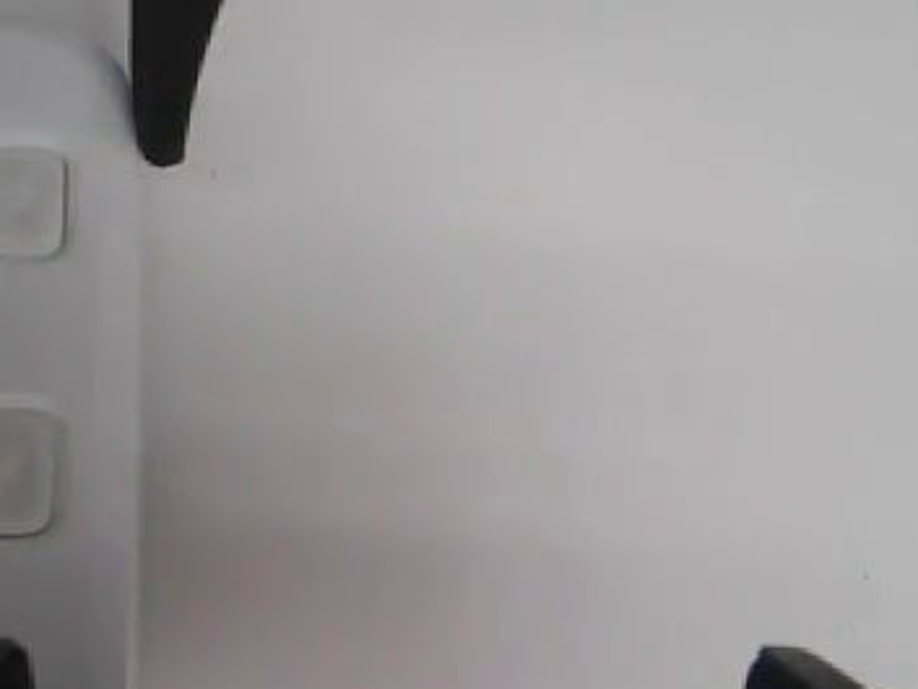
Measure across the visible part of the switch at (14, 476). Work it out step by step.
Actual size: about 1.8 cm
Endpoints: (14, 409), (14, 536)
Size in pixels = 536 - 409 = 127 px
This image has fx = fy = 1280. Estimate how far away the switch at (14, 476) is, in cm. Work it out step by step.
Distance = focal length * actual size / size in pixels = 1280 * 1.8 / 127 = 18.1 cm
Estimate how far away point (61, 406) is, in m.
0.175
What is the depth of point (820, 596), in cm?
20.7
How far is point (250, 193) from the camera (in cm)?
21.8
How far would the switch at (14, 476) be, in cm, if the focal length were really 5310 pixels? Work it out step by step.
Distance = focal length * actual size / size in pixels = 5310 * 1.8 / 127 = 75.3 cm
